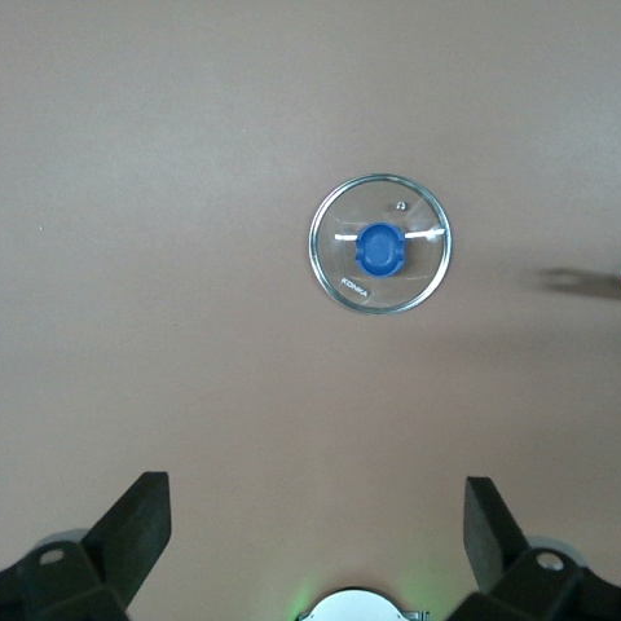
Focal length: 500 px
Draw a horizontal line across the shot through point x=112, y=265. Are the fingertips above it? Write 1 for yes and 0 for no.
0
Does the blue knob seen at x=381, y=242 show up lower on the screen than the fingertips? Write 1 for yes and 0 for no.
0
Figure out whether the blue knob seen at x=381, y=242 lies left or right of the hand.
right
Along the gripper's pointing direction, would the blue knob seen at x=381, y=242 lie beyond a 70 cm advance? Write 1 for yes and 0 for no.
0
